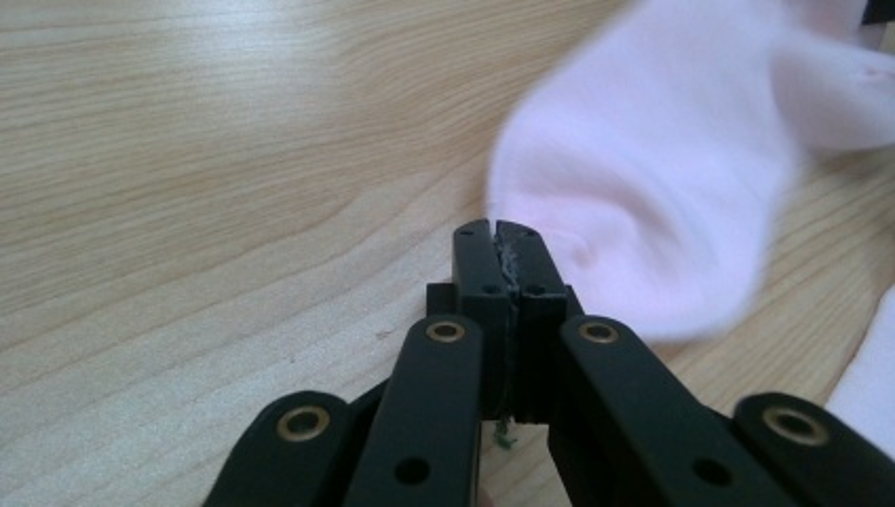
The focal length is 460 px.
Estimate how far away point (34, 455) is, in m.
0.080
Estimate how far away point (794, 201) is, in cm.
15.4
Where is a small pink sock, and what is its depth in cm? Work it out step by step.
Position in the image: (657, 142)
Opposite edges: (590, 40), (780, 204)
Size in the image = sqrt((780 - 590)^2 + (204 - 40)^2) = 251 px
Real size: about 8.7 cm
Depth = focal length * real size / size in the image = 460 * 8.7 / 251 = 15.9 cm
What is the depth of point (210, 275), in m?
0.101
